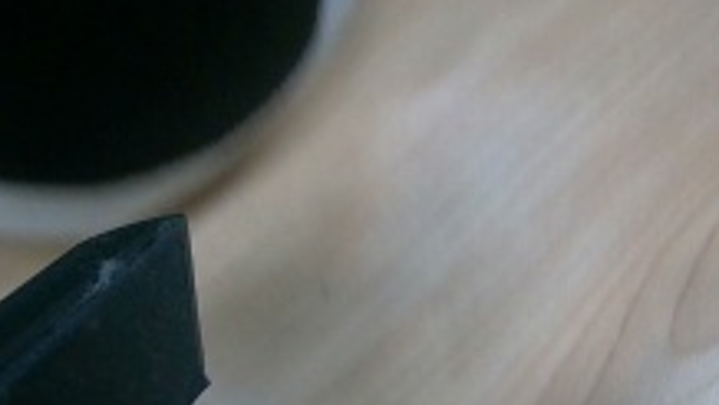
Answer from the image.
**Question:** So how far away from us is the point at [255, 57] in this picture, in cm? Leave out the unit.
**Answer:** 13.6

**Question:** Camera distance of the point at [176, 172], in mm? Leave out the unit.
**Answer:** 144

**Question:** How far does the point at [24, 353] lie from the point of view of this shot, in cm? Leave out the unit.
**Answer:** 6.3

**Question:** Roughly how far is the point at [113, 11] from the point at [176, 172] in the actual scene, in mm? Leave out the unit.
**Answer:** 34

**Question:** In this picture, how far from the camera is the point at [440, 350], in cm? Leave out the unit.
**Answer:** 15.0

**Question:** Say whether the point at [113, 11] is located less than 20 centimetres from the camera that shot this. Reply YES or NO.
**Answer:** YES

